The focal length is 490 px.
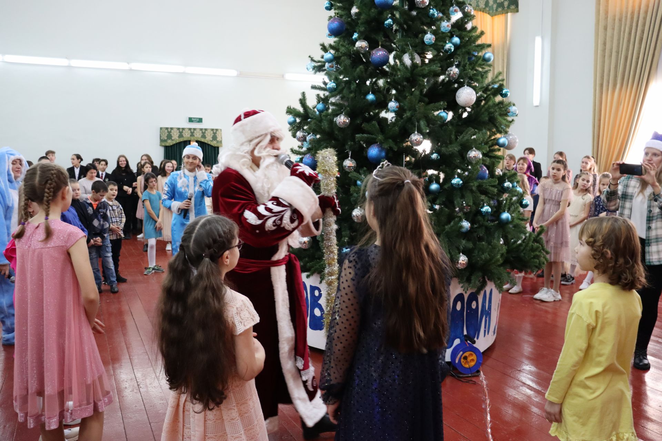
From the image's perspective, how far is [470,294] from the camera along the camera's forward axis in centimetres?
347

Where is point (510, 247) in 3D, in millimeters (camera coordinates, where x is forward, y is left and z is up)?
(3525, -1283, -196)

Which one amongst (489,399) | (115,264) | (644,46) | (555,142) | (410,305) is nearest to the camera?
(410,305)

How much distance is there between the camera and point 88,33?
11.4 meters

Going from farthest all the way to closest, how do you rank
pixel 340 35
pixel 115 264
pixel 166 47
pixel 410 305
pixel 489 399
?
pixel 166 47 > pixel 115 264 > pixel 340 35 > pixel 489 399 > pixel 410 305

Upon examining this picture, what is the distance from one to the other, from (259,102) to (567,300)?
975 cm

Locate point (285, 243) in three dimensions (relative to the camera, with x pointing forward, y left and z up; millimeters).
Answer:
(2367, 220, -109)

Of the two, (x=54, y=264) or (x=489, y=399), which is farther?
(x=489, y=399)

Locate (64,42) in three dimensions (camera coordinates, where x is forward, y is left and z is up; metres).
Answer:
(11.27, 6.10, 4.08)

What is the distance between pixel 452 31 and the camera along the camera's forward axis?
11.3ft

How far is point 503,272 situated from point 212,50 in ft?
36.4

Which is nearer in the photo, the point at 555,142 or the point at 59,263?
the point at 59,263

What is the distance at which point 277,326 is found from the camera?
2348mm

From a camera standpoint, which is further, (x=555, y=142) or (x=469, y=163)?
(x=555, y=142)

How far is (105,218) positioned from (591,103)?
28.0 ft

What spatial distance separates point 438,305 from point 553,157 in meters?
9.24

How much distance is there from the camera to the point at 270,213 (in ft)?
6.97

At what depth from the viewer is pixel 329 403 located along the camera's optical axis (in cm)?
162

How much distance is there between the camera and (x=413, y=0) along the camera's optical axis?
11.2 ft

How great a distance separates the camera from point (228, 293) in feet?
5.33

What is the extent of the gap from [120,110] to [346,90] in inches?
400

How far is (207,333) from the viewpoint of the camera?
1.53m

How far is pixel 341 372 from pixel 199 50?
40.2 feet
